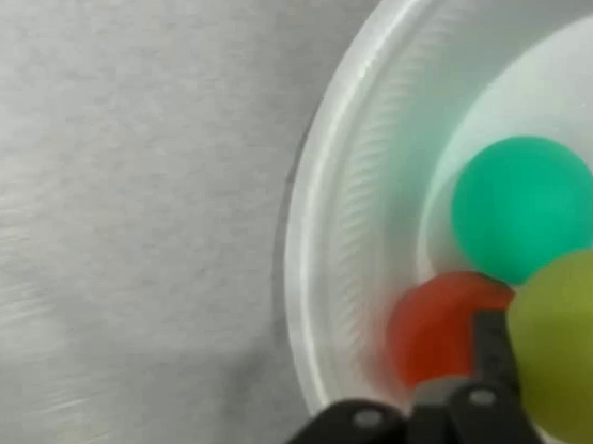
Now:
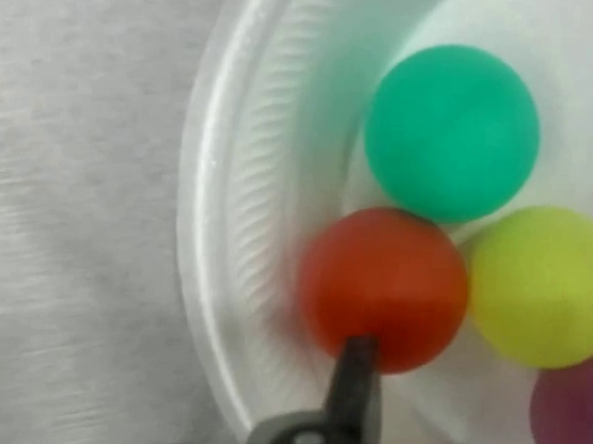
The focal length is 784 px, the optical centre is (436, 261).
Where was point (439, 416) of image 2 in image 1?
hidden
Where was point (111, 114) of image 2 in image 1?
[158, 224]
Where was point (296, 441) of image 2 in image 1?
on the gripper
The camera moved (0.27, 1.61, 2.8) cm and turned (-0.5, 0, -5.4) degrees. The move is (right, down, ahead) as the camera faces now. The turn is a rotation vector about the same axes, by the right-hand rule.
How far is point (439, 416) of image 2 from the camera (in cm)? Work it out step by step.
Match in image 1: hidden, so can't triangulate
Estimated depth ≈ 20.9 cm
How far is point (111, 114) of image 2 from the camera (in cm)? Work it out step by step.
Match in image 1: (158, 224)
Lens distortion: small
Without the rotation = (158, 224) rotated by (0.5, 0, 5.4) degrees = (163, 191)
Disparity in y = 191 - 114 = 77 px
Pixels from centre = 191 - 261 = -70 px
Depth = (focal length × move down - pixels from centre × move ahead) / disparity = (784 × 1.61 - (-70) × 2.8) / 77 = (1262.24 - (-196)) / 77 = 1458.24 / 77 = 18.9 cm
